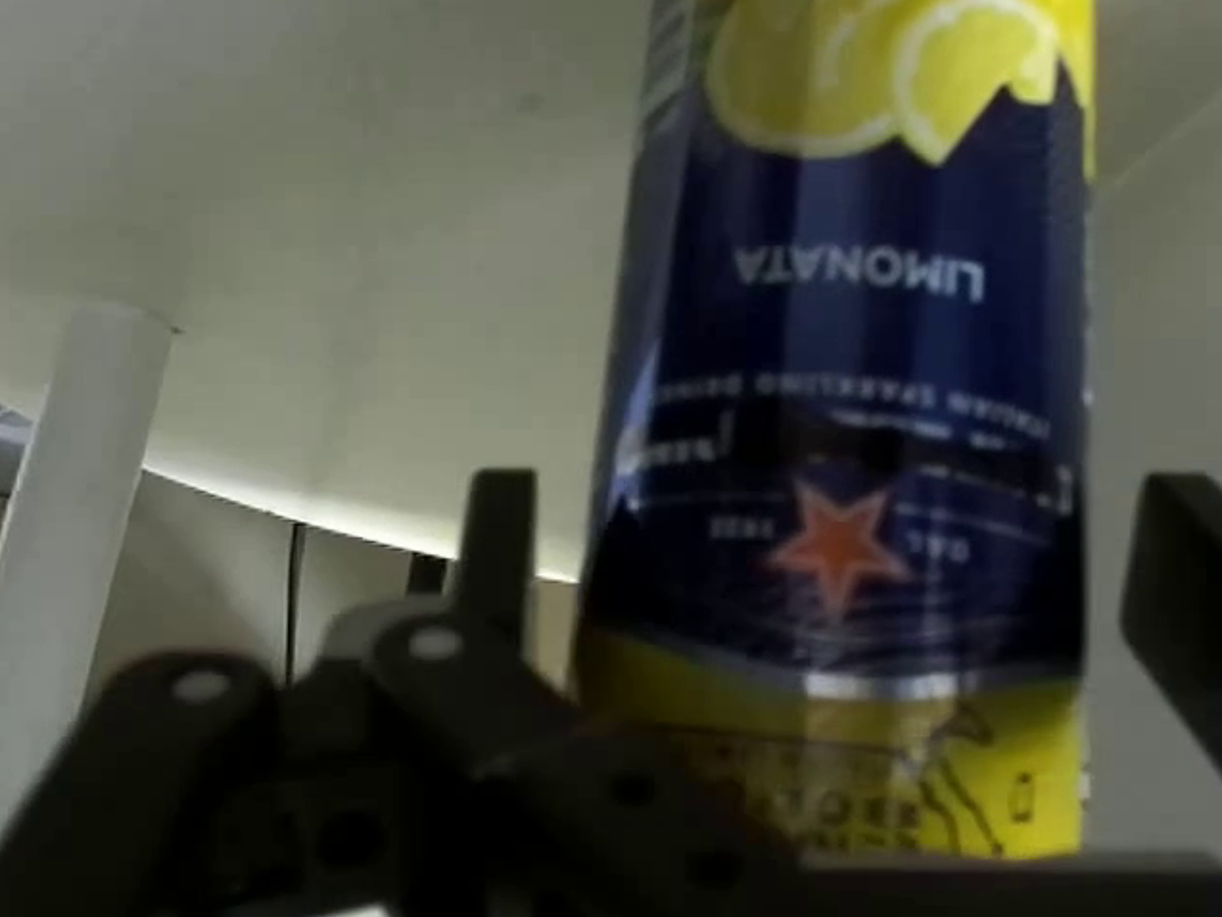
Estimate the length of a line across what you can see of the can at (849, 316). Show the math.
True size ≈ 5.3 cm
Edges: (614, 313), (1086, 320)
Size in pixels = √((1086 − 614)² + (320 − 313)²) = 472 px
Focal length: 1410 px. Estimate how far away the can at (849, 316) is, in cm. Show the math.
Distance = focal length × true size / size in pixels = 1410 × 5.3 / 472 = 15.8 cm
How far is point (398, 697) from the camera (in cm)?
11.3
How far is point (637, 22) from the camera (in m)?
0.24
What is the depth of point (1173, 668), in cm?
15.2
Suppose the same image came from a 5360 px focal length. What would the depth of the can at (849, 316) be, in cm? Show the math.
Distance = focal length × true size / size in pixels = 5360 × 5.3 / 472 = 60.2 cm
